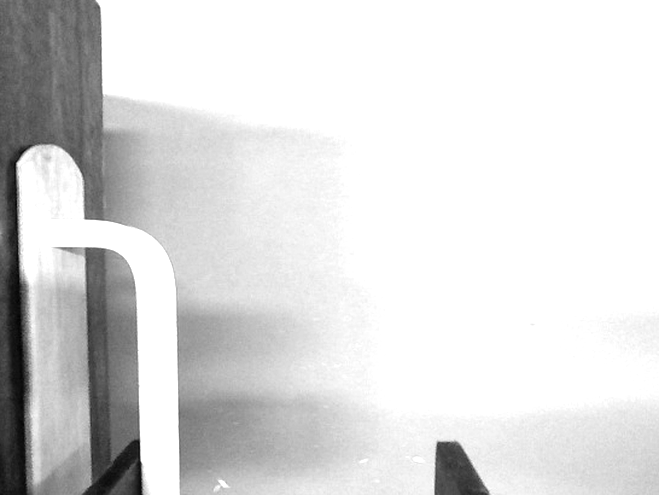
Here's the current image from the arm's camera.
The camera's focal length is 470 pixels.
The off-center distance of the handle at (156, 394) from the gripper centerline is 38mm left.
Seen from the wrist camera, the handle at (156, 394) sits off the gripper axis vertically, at 36mm up.
